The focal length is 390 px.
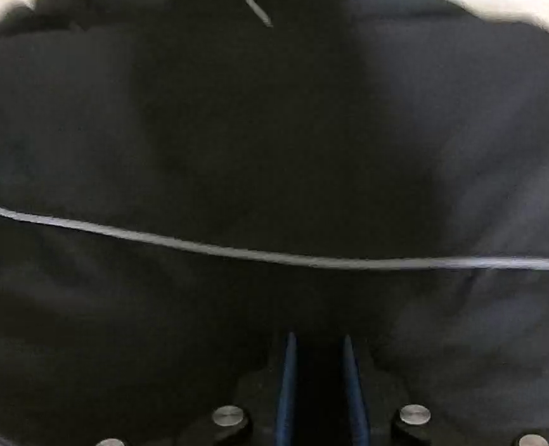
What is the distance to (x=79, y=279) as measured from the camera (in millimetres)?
157

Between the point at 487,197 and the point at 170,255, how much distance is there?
136 mm

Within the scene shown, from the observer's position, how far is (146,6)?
0.709 ft

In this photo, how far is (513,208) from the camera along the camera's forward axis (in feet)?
0.475

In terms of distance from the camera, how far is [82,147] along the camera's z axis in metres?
0.175

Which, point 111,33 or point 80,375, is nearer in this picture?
point 80,375

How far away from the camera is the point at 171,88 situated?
0.180 metres

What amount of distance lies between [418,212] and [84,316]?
5.79 inches

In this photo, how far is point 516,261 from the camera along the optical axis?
0.139 meters

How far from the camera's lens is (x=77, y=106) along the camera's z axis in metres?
0.182

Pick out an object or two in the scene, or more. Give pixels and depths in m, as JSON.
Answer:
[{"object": "jacket", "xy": [256, 137], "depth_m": 0.167}]

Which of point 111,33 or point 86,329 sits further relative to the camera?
point 111,33

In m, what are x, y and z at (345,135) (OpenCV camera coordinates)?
(0.030, -0.038, 0.164)

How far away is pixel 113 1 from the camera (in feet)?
0.730

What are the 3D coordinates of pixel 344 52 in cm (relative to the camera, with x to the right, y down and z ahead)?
(3.3, -8.4, 17.7)

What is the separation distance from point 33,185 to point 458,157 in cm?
20.5

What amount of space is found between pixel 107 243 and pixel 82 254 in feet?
0.046

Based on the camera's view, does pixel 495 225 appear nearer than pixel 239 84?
Yes
